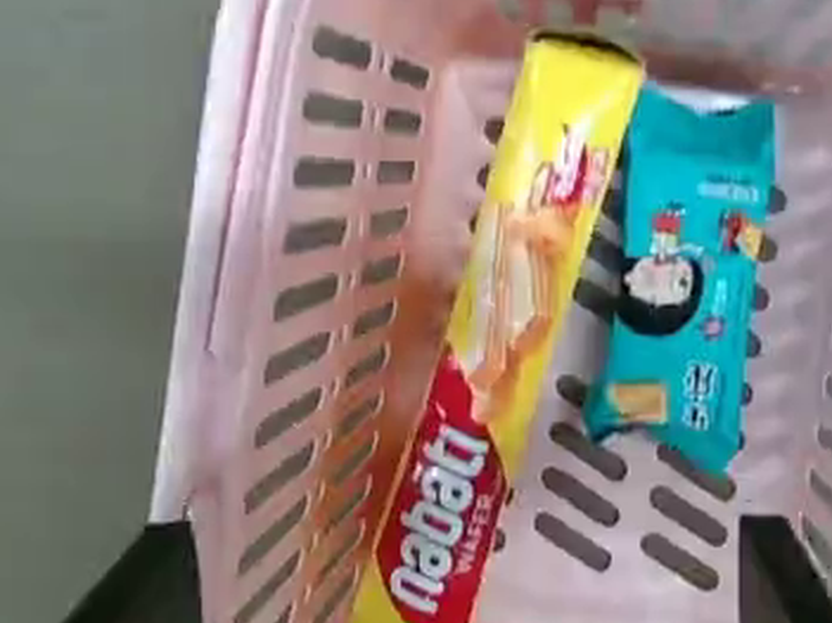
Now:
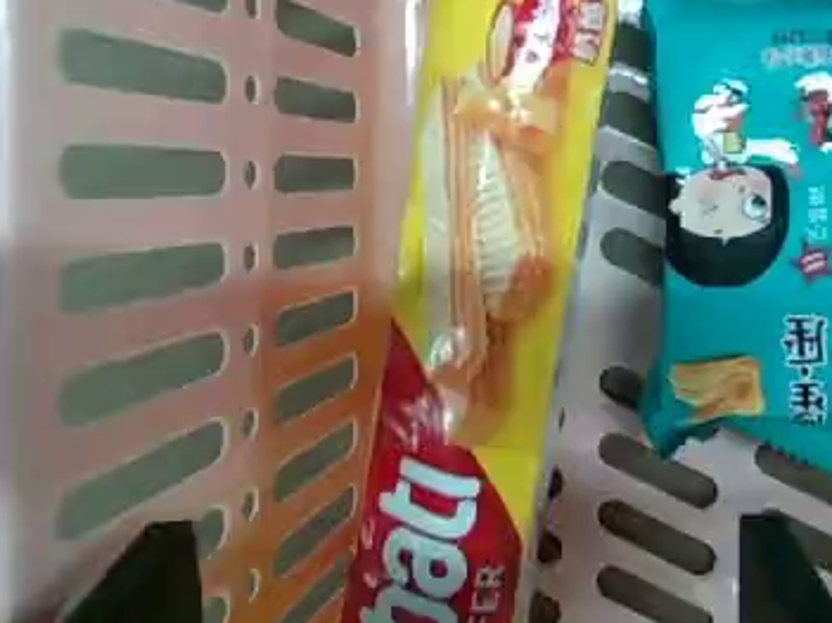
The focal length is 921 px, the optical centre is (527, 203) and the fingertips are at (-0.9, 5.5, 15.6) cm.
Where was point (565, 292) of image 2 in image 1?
[554, 338]
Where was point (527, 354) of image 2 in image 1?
[527, 372]
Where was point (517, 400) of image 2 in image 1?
[517, 400]
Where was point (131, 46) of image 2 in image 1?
[319, 161]
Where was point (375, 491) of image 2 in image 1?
[422, 441]
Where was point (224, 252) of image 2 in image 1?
[338, 280]
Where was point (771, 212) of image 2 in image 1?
[690, 291]
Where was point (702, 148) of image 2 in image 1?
[651, 242]
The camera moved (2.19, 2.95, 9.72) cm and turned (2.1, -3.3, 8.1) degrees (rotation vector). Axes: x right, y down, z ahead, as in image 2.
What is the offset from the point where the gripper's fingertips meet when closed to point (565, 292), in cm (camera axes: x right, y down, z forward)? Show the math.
Match in image 1: (554, 338)
Lens distortion: small
With the camera's turn undone = (554, 338) rotated by (-2.1, 3.3, -8.1) degrees = (629, 364)
Parallax in y = 364 - 292 = 72 px
Pixels from centre = 364 - 203 = 161 px
Depth = (focal length * move down - pixels from centre * move ahead) / parallax = (921 * 2.95 - 161 * 9.72) / 72 = (2716.95 - 1564.92) / 72 = 1152.03 / 72 = 16.0 cm
Right of the camera = (x - centre x) * depth / focal length = (565 - 527) * 16.0 / 921 = 0.7 cm
Down from the camera = (y - centre y) * depth / focal length = (292 - 203) * 16.0 / 921 = 1.5 cm
From the fingertips = (right, down, depth) - fingertips = (0.7, 1.5, 16.0) - (-0.9, 5.5, 15.6) = (1.6, -4.0, 0.4) cm
Is that point where the fingertips would close? no
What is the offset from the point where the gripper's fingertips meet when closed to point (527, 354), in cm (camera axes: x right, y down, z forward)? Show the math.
Match in image 1: (527, 372)
Lens distortion: small
With the camera's turn undone = (527, 372) rotated by (-2.1, 3.3, -8.1) degrees = (607, 402)
Parallax in x = 607 - 527 = 80 px
Pixels from centre = 607 - 527 = 80 px
Depth = (focal length * move right - pixels from centre * move ahead) / parallax = (921 * 2.19 - 80 * 9.72) / 80 = (2016.99 - 777.6) / 80 = 1239.39 / 80 = 15.5 cm
Right of the camera = (x - centre x) * depth / focal length = (527 - 527) * 15.5 / 921 = 0.0 cm
Down from the camera = (y - centre y) * depth / focal length = (354 - 203) * 15.5 / 921 = 2.5 cm
From the fingertips = (right, down, depth) - fingertips = (0.0, 2.5, 15.5) - (-0.9, 5.5, 15.6) = (0.9, -3.0, -0.1) cm
Is that point where the fingertips would close? no
